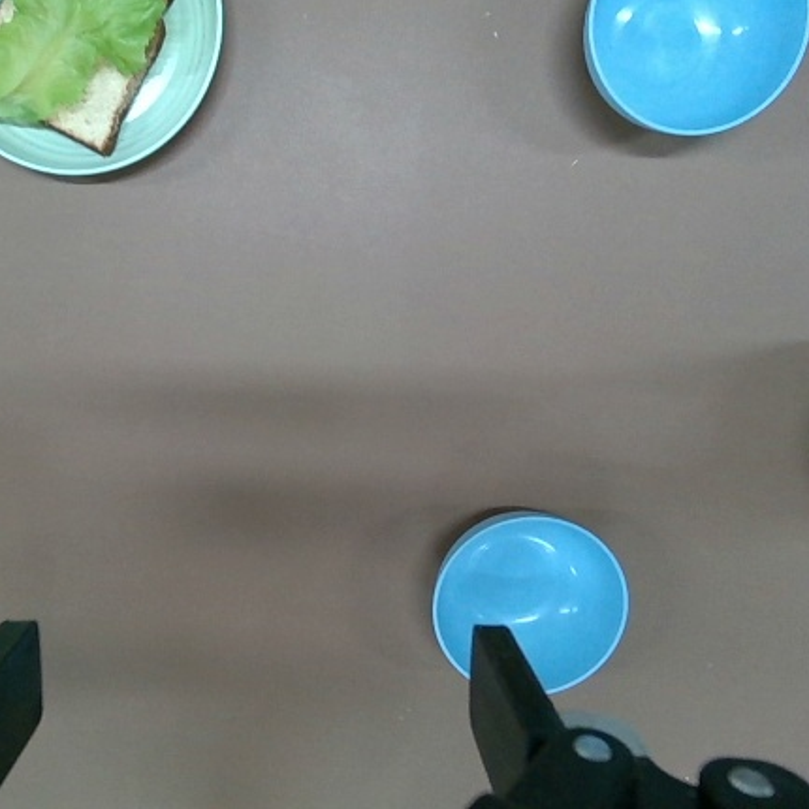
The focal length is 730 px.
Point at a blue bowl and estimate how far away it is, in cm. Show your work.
Location: (531, 595)
Opposite edges: (435, 582), (627, 617)
Apparent span = sqrt((627 - 435)^2 + (617 - 582)^2) = 195 px
Real span: about 13.3 cm
Depth = focal length * real span / apparent span = 730 * 13.3 / 195 = 49.8 cm
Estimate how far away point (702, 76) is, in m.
0.480
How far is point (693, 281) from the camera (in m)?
0.515
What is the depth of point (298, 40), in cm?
49.4
